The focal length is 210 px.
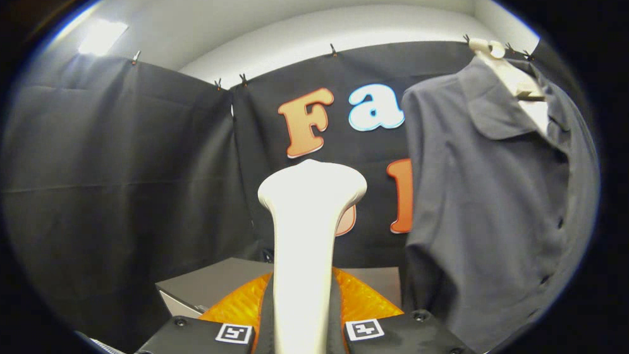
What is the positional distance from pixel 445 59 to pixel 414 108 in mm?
861

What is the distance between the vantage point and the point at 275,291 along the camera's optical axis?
0.325 feet

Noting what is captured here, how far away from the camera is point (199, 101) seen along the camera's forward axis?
83.8 cm

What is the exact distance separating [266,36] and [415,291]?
2.340 meters

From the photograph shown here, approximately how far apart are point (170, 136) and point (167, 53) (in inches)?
87.92

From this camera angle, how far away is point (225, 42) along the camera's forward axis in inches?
69.79

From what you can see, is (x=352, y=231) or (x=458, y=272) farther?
(x=352, y=231)

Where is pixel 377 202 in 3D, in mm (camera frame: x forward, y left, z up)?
(781, -246, -112)

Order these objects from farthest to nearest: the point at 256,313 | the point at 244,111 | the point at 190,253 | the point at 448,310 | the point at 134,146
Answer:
the point at 244,111
the point at 190,253
the point at 134,146
the point at 448,310
the point at 256,313

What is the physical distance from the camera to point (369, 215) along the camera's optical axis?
78.9 centimetres

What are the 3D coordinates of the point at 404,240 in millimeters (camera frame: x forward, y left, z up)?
(722, -358, -278)

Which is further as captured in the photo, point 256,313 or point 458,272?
point 458,272

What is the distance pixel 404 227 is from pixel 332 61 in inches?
37.13

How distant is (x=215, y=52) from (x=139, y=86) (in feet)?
6.291

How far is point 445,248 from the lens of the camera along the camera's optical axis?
0.540 feet

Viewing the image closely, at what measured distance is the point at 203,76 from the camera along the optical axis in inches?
72.95

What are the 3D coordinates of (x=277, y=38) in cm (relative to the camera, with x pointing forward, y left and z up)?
(153.7, 31.2, 153.8)

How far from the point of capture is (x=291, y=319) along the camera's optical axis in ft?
0.264

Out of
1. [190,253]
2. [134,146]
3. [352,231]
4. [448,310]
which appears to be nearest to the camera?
[448,310]

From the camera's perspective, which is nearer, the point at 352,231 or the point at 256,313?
the point at 256,313

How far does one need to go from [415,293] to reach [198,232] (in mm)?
775

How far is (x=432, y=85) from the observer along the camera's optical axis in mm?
226

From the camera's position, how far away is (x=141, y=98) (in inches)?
20.78
